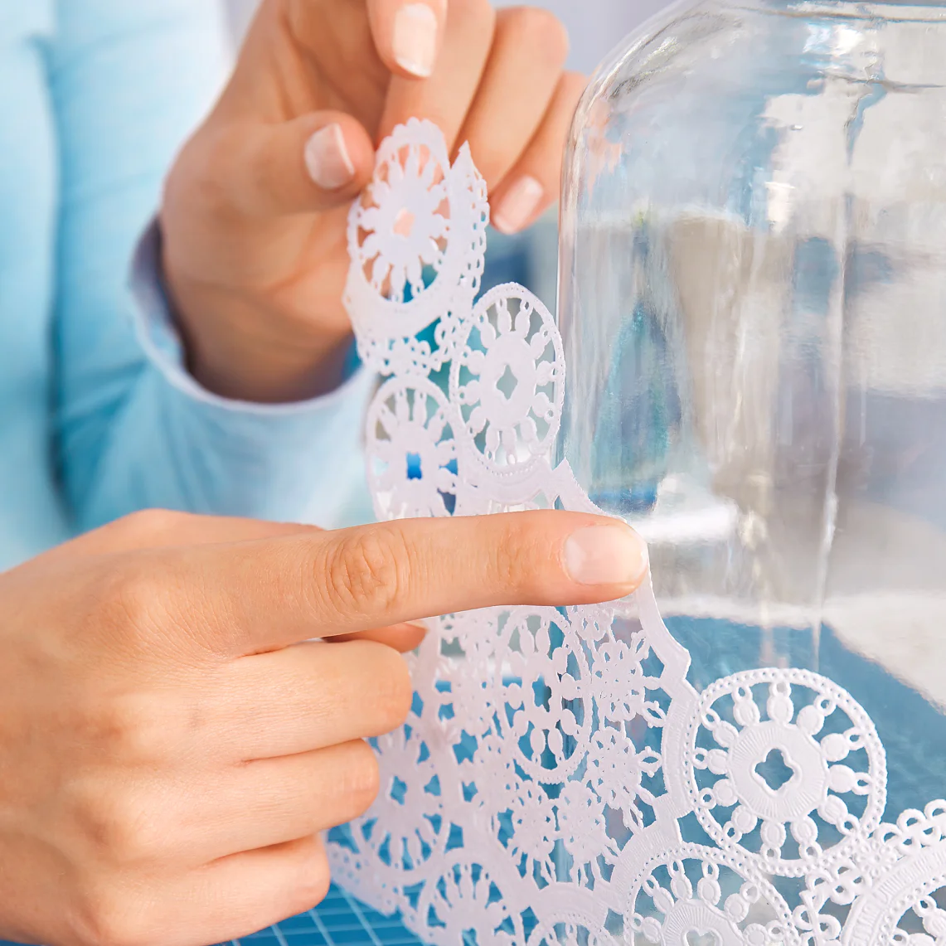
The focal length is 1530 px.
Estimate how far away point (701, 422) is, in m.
0.261
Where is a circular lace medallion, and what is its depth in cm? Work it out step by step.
Position in the image: (784, 767)
Edges: (709, 688), (852, 843)
Size in pixels = sqrt((852 - 709)**2 + (843 - 688)**2) = 211 px
Actual size ~ 3.4 cm
Distance = focal length * actual size / size in pixels = 1530 * 3.4 / 211 = 24.7 cm
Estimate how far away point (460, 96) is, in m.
0.329
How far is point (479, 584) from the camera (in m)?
0.264
